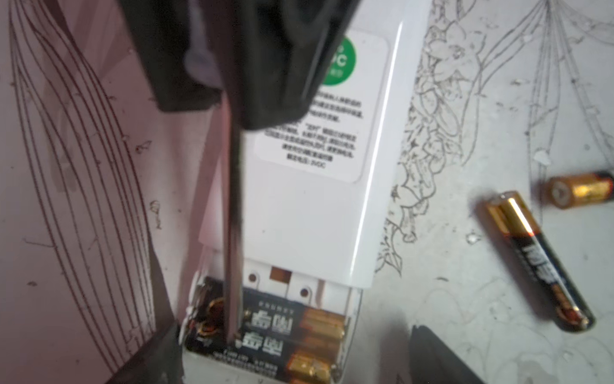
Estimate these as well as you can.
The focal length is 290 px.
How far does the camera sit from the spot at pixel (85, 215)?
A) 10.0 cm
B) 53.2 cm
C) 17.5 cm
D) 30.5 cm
A)
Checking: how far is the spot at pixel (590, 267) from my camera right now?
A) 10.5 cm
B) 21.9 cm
A)
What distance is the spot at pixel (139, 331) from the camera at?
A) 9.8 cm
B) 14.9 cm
A)
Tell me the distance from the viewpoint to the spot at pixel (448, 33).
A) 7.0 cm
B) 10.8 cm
B)
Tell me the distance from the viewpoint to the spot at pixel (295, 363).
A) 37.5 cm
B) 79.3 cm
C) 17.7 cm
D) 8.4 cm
D)
